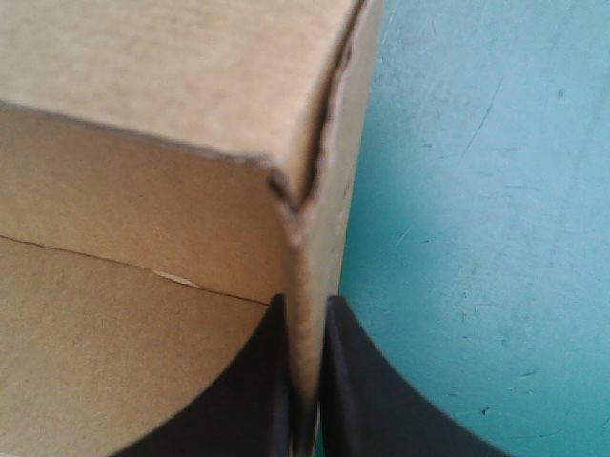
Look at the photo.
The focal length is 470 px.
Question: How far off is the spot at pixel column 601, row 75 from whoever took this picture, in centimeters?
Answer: 25.1 centimeters

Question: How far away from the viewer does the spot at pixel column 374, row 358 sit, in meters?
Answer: 0.089 meters

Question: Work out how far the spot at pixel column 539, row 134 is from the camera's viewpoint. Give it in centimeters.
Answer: 25.7 centimeters

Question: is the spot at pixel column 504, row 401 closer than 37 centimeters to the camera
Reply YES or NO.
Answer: YES

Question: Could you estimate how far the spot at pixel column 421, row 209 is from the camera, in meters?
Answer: 0.269 meters

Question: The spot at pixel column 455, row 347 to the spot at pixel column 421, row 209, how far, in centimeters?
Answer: 8.1 centimeters

